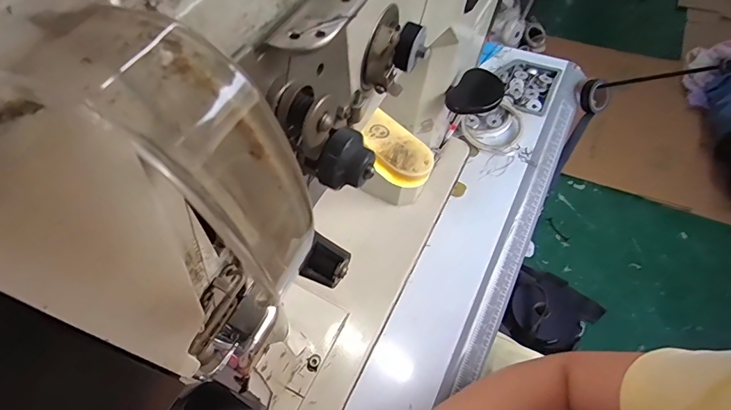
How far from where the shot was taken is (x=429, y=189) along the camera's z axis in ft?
1.847

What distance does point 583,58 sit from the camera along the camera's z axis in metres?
1.968

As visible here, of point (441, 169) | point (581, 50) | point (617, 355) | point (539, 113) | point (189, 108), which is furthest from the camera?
point (581, 50)

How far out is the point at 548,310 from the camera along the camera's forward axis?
113.2 cm

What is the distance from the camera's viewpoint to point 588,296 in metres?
1.273

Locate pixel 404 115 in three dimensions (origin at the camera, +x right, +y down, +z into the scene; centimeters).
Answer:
(3.7, -8.7, 40.7)

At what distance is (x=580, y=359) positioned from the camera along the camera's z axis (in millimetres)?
381

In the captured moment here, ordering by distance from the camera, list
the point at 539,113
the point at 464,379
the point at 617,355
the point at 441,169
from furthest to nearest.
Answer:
1. the point at 539,113
2. the point at 441,169
3. the point at 464,379
4. the point at 617,355

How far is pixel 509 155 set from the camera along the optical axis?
0.605 metres

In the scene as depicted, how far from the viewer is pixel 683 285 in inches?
47.96

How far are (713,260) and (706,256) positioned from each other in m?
0.019

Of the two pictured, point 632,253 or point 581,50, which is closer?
point 632,253

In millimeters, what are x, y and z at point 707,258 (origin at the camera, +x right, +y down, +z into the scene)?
(1007, 159, 1243)

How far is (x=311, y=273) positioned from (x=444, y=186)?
407 millimetres

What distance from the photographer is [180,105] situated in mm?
69

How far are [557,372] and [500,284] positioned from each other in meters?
0.144

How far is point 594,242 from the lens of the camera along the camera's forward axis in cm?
136.7

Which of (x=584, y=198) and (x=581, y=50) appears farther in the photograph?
(x=581, y=50)

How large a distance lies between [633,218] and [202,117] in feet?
5.196

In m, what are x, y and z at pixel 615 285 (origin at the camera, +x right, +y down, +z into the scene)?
(0.750, 0.242, 1.269)

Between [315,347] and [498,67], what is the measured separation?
1.753ft

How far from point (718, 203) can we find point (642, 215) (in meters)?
0.233

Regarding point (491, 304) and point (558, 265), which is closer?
point (491, 304)
